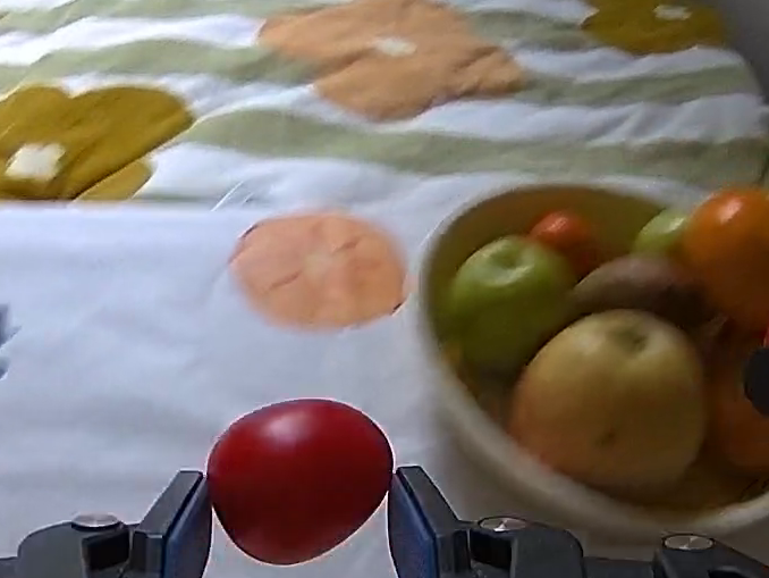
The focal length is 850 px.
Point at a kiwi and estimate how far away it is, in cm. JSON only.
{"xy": [634, 283], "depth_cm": 31.6}
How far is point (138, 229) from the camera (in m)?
0.411
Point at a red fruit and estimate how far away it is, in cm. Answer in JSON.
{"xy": [301, 472], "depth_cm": 14.0}
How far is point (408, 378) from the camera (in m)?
0.354
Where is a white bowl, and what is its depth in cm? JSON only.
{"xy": [590, 508], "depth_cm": 27.5}
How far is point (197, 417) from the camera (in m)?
0.334
